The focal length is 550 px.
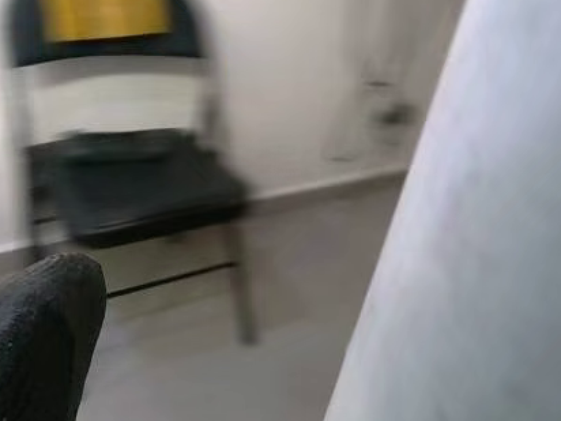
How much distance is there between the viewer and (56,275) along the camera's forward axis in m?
0.084

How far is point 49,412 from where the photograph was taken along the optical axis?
0.074 metres

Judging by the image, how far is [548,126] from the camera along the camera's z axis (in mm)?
109

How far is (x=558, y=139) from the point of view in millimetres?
108

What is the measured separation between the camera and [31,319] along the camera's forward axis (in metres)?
0.072

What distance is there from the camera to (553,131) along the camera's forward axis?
10.8 centimetres

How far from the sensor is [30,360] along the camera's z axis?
7.0 centimetres

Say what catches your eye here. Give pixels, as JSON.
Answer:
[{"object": "black folding chair", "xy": [128, 190]}]

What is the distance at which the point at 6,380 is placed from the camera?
65 mm
